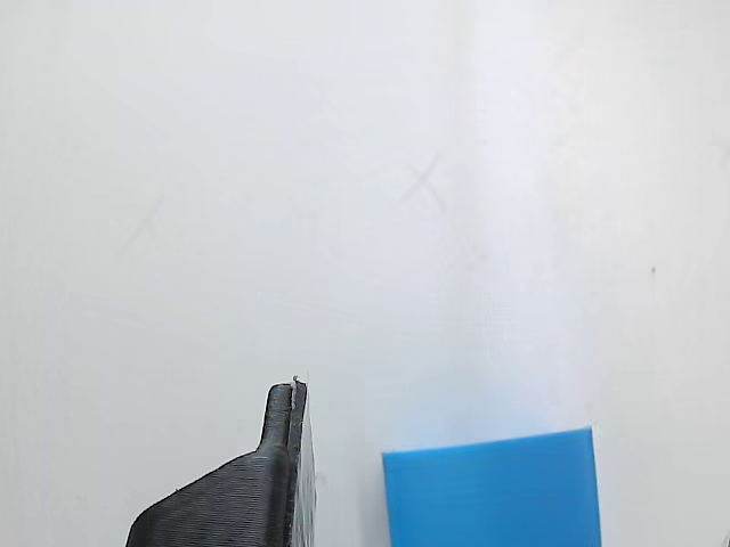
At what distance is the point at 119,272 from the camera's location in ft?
0.797

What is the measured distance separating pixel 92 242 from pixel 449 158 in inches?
4.78

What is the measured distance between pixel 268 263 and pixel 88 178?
73mm

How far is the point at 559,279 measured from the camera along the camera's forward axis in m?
0.243

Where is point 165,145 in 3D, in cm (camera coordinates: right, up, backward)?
(-7.5, 4.5, -25.4)

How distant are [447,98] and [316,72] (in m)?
0.046

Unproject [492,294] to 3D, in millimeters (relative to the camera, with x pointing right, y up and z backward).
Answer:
(33, -6, -241)

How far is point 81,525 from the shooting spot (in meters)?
0.222

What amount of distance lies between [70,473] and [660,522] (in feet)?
0.619

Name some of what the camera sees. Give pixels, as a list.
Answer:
- blue cube [492,492]

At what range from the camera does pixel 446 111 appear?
0.845 feet

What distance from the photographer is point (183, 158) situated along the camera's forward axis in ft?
0.830

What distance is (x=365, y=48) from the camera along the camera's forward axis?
0.264 m

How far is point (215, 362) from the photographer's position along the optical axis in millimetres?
236

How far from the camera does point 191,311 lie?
0.787 ft
